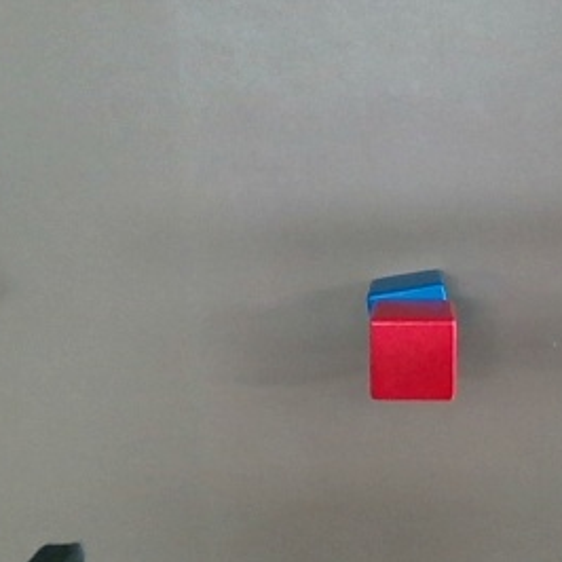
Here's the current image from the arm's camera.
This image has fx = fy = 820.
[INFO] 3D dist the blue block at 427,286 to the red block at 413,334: 6.1 cm
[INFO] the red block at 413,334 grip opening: 4.9 cm
